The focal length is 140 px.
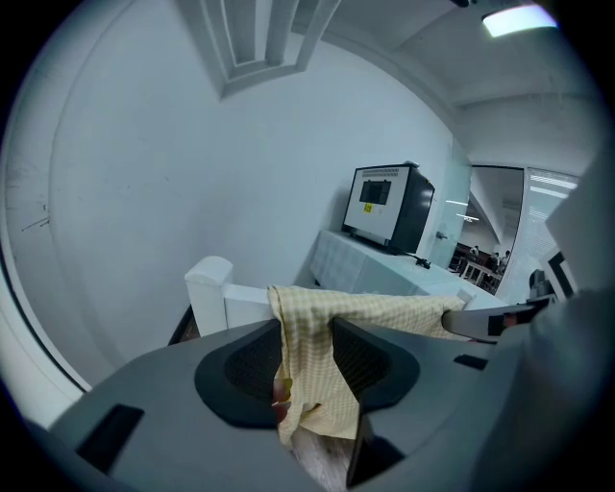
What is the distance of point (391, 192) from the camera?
685mm

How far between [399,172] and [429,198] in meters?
0.306

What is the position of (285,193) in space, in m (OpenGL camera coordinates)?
(-0.144, 0.396, -1.005)

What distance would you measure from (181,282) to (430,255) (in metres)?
2.525

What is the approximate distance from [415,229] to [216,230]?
133.2 cm

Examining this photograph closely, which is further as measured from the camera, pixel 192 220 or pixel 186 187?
pixel 192 220

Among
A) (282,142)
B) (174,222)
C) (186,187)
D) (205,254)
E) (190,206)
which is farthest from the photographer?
(205,254)

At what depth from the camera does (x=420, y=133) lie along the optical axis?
1060mm

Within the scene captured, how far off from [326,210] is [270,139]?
667mm

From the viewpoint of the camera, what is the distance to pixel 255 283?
3.814 ft

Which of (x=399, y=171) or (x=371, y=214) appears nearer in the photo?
(x=399, y=171)

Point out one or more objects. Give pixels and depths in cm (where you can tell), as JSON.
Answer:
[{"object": "black monitor", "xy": [381, 199], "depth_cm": 74.0}, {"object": "clothing", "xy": [310, 370]}, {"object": "chair", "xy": [208, 285], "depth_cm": 7.6}]

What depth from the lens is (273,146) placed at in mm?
877

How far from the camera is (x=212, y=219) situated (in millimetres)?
928

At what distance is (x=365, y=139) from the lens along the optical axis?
990 millimetres

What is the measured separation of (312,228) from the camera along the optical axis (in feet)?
3.731

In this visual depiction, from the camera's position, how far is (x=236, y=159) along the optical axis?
849mm

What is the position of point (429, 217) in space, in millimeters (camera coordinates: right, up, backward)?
(1486, 371, -1422)
